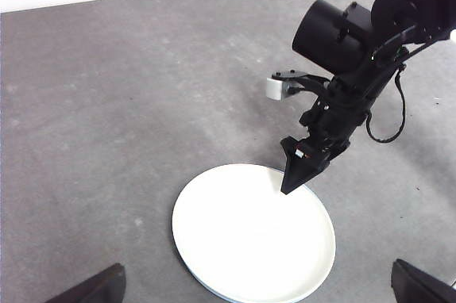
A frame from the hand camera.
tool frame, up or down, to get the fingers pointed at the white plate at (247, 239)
down
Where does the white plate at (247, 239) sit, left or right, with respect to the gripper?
left
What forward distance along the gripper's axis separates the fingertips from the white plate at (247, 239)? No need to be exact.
29 cm
